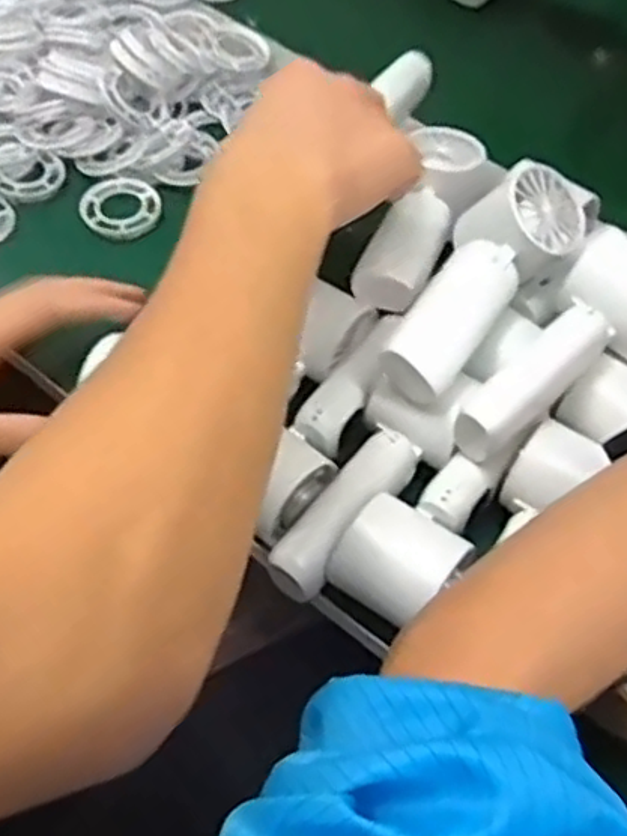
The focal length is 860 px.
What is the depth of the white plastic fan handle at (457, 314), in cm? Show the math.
Edges: (503, 245), (397, 393)
Real size ≈ 9.7 cm
Size in the image = √((503 - 397)² + (393 - 245)²) = 182 px
Distance from the camera = focal length × real size / size in the image = 860 × 9.7 / 182 = 45.8 cm
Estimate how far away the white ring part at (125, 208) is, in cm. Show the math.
Edges: (78, 208), (162, 208)
Real size ≈ 5.7 cm
Size in the image = 162 - 78 = 84 px
Distance from the camera = focal length × real size / size in the image = 860 × 5.7 / 84 = 58.4 cm
